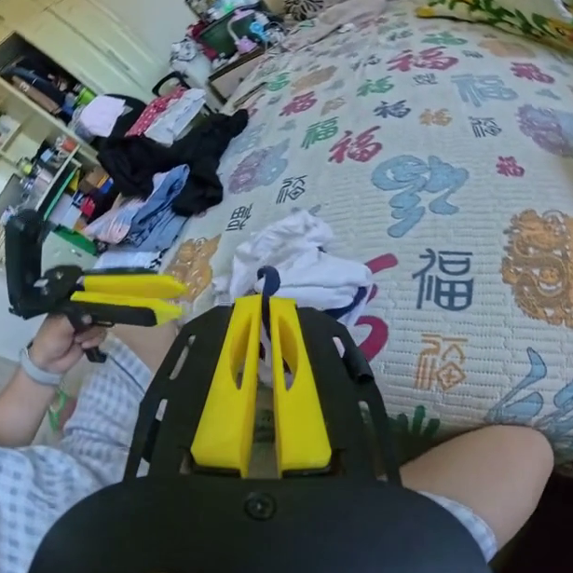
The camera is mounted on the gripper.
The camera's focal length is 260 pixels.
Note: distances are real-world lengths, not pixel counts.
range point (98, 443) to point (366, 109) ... 80.0 cm
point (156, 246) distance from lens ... 63.5 cm
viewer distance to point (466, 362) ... 23.7 cm
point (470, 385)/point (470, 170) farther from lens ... point (470, 170)
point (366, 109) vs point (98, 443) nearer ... point (98, 443)
